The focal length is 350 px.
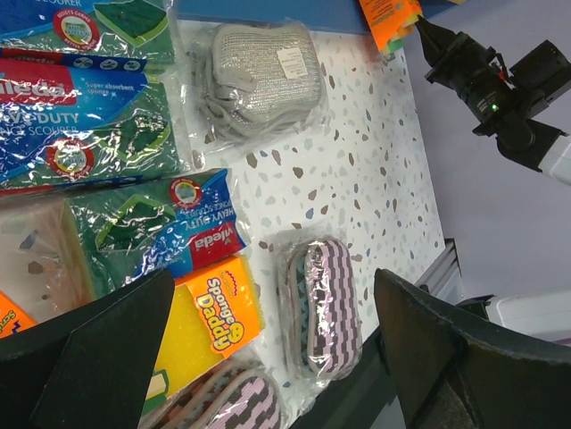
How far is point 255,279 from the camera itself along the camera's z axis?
15.18 inches

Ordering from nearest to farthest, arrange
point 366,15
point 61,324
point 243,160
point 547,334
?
point 61,324, point 243,160, point 547,334, point 366,15

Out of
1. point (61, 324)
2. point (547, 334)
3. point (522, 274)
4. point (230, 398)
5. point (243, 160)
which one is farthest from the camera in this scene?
point (522, 274)

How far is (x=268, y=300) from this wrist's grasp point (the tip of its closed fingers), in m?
0.259

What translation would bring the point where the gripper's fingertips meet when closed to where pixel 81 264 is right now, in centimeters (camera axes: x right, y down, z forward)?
(-12.1, 0.5, 6.4)

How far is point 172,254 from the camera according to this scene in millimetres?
246

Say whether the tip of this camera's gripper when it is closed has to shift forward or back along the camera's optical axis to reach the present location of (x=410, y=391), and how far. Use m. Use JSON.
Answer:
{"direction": "back", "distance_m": 0.043}

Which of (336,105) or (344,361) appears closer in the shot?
(344,361)

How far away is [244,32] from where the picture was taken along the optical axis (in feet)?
1.093

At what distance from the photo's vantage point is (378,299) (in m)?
0.140

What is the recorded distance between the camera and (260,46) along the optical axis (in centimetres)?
34.1

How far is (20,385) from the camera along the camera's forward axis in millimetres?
63

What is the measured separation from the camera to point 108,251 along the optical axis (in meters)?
0.218

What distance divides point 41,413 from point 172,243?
18.1 centimetres

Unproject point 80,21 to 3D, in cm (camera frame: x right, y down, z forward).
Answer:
(-13.2, -12.3, 21.6)

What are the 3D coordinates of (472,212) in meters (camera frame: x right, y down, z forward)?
(0.403, -0.012, 0.769)

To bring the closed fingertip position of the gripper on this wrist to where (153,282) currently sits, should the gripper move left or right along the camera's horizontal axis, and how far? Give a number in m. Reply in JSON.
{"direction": "left", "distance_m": 0.042}

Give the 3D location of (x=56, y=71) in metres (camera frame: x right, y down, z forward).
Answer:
(-0.140, -0.087, 0.205)

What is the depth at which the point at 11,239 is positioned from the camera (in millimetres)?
234

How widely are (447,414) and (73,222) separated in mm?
216

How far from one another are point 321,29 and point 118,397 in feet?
1.717

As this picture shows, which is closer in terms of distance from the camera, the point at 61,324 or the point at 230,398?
the point at 61,324

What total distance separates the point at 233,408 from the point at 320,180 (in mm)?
299

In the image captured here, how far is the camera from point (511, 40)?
2.041 ft

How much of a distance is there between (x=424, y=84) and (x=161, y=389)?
0.742 m

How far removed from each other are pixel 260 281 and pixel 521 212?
60.2 cm

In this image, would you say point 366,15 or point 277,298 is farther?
point 366,15
